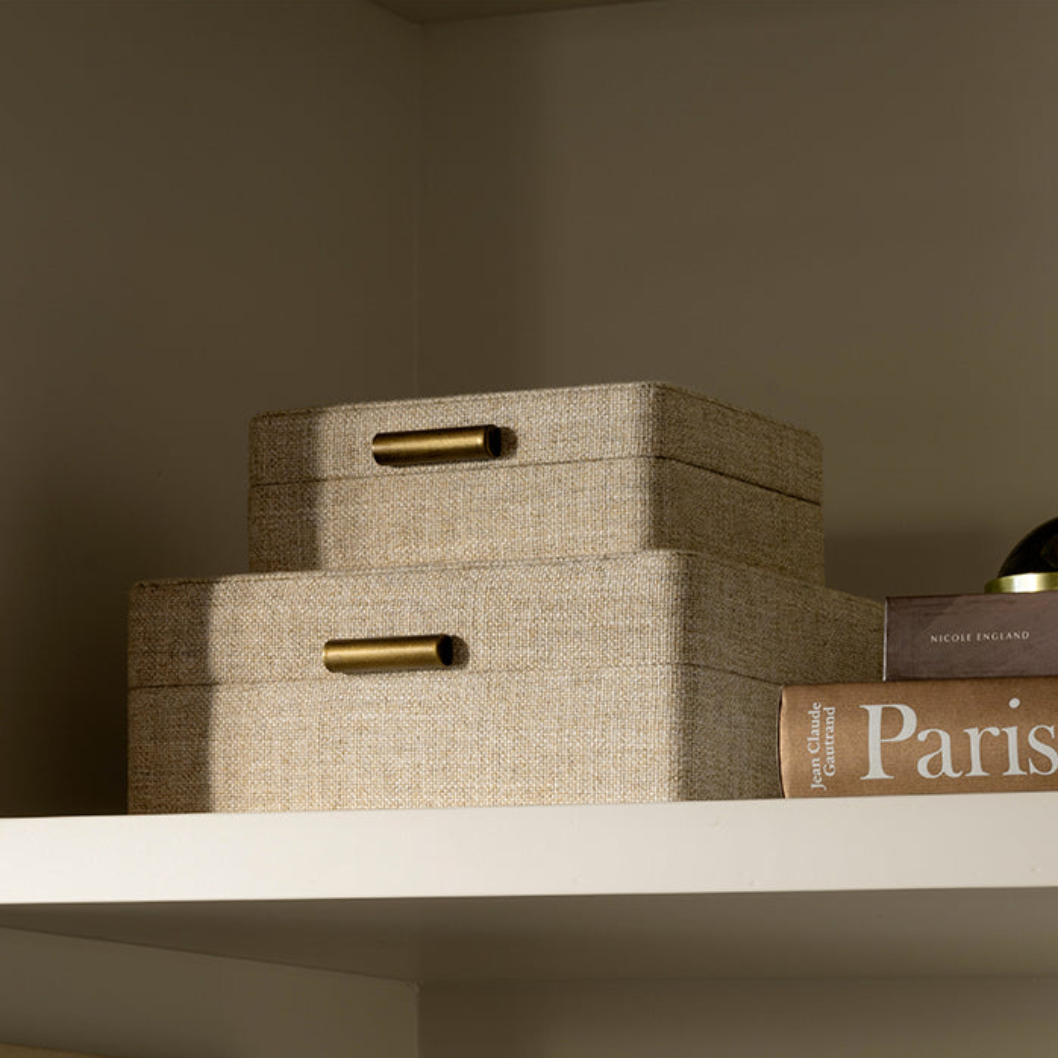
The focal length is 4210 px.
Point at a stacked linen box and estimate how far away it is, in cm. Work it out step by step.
Pixel: (497, 610)
Endpoints: (128, 678), (819, 555)
Apparent size = √((819 - 128)² + (678 - 555)²) = 702 px
Actual size ≈ 26.6 cm
Distance = focal length · actual size / apparent size = 4210 · 26.6 / 702 = 159.5 cm
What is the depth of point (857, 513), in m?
1.87
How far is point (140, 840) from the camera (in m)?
1.54
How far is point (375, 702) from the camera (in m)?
1.59
